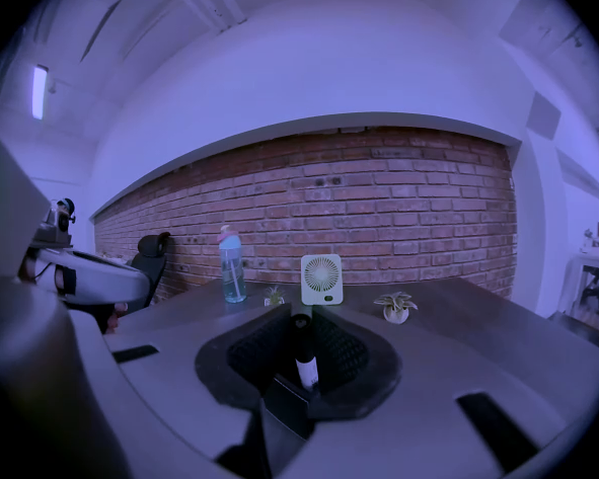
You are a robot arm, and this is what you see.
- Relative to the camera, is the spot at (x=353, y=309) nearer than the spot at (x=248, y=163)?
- Yes
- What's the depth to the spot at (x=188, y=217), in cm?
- Roughly 82.5 centimeters
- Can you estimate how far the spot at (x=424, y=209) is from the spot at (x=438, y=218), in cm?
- Roughly 8.1 centimeters
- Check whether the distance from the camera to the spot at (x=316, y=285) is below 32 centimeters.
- No
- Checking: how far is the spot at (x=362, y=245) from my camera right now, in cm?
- Roughly 60.5 centimeters
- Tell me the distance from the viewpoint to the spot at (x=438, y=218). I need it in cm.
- Roughly 51.5 centimeters
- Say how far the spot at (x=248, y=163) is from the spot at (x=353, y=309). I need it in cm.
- Roughly 77.6 centimeters
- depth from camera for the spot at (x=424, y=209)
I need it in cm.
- Roughly 52.9 centimeters
